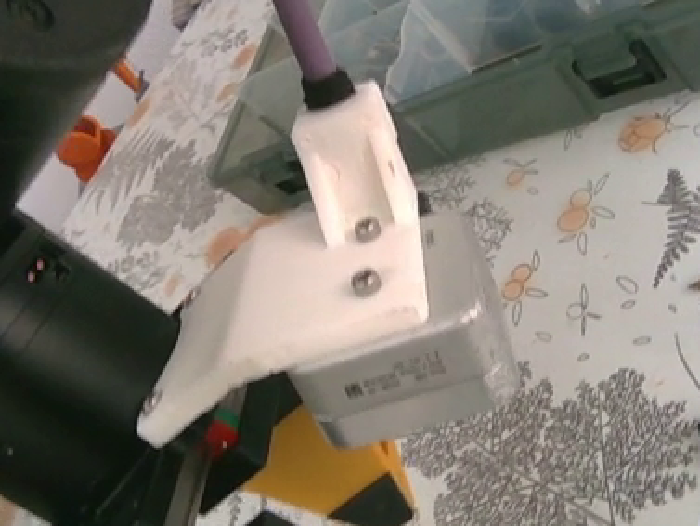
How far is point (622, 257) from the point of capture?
271mm

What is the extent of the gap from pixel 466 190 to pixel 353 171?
197 millimetres

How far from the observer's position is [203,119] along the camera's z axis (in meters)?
0.620

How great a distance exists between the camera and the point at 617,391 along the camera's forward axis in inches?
9.73

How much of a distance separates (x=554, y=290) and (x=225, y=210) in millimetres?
279

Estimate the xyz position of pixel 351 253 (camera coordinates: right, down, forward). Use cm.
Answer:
(0.0, -0.2, 15.4)

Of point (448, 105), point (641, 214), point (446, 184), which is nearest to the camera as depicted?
point (641, 214)

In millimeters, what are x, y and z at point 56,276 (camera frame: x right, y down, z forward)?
(-65, 3, 162)

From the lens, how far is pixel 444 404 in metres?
0.140

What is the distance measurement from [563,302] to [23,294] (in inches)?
7.70

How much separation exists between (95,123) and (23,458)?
0.726 metres

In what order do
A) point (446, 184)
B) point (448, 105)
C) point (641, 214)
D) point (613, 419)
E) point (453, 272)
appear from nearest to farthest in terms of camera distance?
point (453, 272) → point (613, 419) → point (641, 214) → point (448, 105) → point (446, 184)

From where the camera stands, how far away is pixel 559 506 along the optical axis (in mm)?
241

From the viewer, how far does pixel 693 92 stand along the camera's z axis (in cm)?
28.5

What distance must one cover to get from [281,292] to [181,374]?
1.09 inches

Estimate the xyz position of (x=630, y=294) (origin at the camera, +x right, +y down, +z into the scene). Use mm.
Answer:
(100, 11, 262)

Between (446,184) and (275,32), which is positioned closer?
(446,184)

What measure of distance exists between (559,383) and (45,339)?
0.588ft

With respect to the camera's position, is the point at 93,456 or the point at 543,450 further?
the point at 543,450

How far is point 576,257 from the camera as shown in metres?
0.285

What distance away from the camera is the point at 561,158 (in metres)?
0.316

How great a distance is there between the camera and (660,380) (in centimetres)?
23.9
